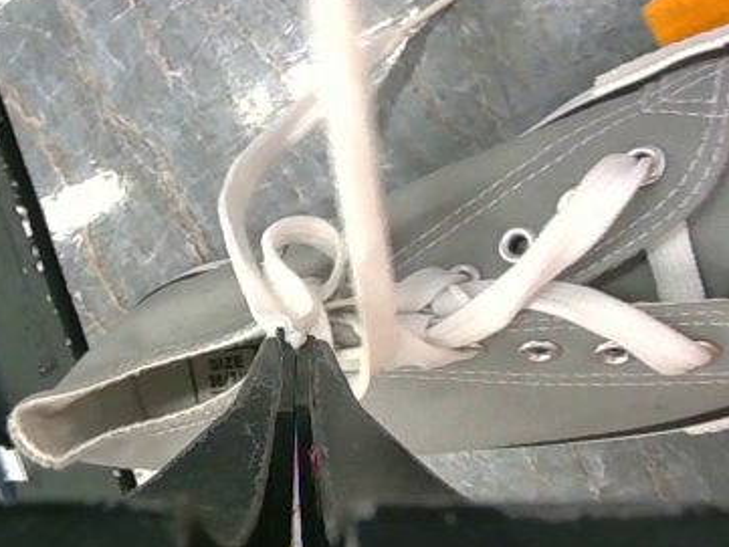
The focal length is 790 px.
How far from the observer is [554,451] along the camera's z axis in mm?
237

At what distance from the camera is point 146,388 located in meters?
0.223

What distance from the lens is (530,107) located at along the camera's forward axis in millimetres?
224

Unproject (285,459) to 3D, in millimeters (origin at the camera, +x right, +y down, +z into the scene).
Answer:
(-9, 22, 92)

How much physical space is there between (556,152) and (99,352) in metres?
0.135

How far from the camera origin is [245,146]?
258 millimetres

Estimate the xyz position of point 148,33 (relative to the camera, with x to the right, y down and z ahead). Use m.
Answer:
(-0.075, -0.083, 0.265)

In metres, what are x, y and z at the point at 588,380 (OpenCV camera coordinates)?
(0.052, 0.025, 0.189)

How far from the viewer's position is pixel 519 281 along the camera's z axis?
16.8cm

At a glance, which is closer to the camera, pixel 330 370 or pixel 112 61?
pixel 330 370

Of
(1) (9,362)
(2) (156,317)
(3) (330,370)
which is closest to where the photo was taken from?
(3) (330,370)

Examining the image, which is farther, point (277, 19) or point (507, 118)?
point (277, 19)

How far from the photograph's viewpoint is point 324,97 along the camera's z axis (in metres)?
0.238

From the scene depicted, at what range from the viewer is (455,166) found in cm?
19.6

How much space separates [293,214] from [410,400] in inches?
3.22

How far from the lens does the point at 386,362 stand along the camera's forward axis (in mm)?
175

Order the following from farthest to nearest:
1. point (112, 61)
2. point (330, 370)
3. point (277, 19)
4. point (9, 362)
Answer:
point (9, 362) > point (112, 61) > point (277, 19) > point (330, 370)

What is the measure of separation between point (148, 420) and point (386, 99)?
11.8 cm

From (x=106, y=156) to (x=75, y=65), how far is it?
3.5cm

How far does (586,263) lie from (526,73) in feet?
0.241

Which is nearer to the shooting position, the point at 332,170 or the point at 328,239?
the point at 328,239

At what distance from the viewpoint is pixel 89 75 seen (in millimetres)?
277
